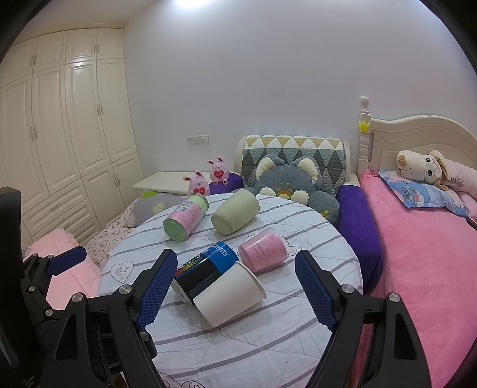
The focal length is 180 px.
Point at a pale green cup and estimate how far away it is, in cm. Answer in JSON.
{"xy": [235, 212], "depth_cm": 39.9}
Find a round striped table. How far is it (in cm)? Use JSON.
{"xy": [268, 343], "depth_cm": 18.4}
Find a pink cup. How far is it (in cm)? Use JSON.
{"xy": [264, 252], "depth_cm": 28.6}
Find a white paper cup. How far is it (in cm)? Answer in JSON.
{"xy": [230, 295], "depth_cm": 21.4}
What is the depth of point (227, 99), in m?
1.17
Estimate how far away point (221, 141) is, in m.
1.37
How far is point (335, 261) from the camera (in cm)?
29.3
